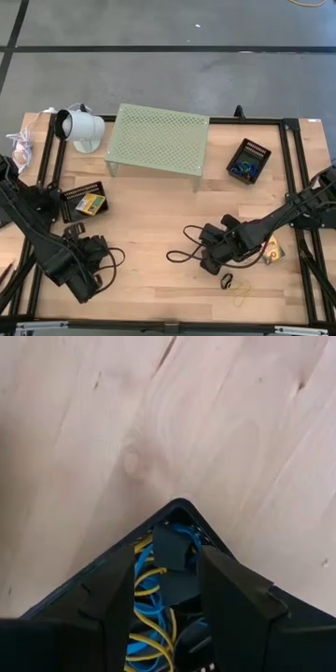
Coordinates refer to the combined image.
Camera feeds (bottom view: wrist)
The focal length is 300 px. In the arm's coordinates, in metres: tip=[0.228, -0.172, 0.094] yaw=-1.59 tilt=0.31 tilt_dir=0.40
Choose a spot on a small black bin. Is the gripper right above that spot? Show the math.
Small black bin: pixel (180, 513)
Where the gripper would land: (169, 535)
Error right in the picture ~ 0.006 m
Error up in the picture ~ 0.012 m
Picture right, in the arm's axes = (cos(yaw), sin(yaw)) = (cos(-1.59), sin(-1.59)) = (-0.019, -1.000)
Picture up, in the arm's axes = (-sin(yaw), cos(yaw)) = (1.000, -0.019)
Move = error right * picture right + error up * picture up = 0.006 * (-0.019, -1.000) + 0.012 * (1.000, -0.019) = (0.012, -0.006) m
New position = tip + move = (0.228, -0.172) + (0.012, -0.006) = (0.240, -0.178) m
Distance to move = sqrt(0.012**2 + (-0.006)**2) = 0.013 m
Lined up (within 0.02 m)? 0.013 < 0.02, so yes
